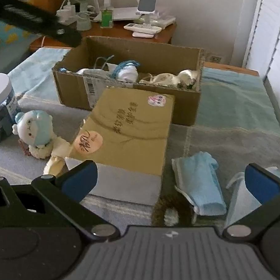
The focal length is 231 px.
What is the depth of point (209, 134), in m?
0.325
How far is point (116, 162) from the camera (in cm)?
20.2
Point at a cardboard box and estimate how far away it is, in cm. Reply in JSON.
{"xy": [72, 87], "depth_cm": 32.2}
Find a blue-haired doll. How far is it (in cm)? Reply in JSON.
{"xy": [35, 127], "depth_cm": 24.2}
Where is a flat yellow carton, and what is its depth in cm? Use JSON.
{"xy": [130, 127], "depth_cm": 23.9}
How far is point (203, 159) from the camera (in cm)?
24.8
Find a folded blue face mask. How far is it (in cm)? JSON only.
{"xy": [201, 182], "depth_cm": 22.2}
